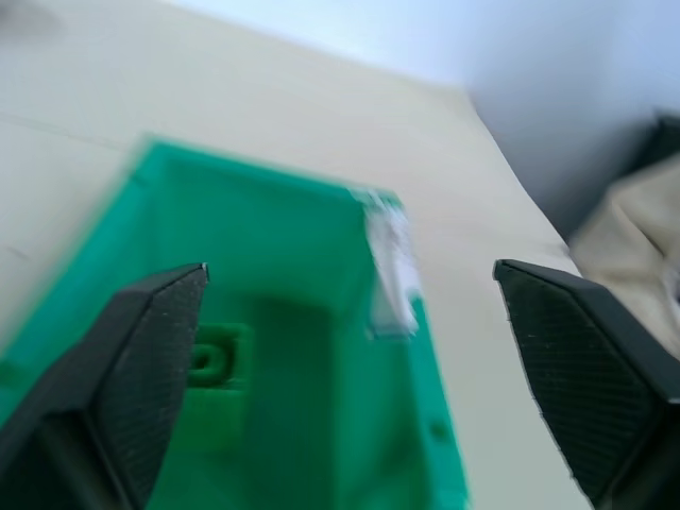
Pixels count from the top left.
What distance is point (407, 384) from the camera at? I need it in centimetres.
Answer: approximately 14.9 centimetres
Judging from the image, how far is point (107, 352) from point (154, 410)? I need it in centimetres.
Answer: approximately 1.7 centimetres
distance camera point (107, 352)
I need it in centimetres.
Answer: approximately 6.0 centimetres
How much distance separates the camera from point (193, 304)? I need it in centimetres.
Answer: approximately 9.4 centimetres
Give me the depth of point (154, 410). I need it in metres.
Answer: approximately 0.071 metres
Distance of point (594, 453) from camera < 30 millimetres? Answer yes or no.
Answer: no
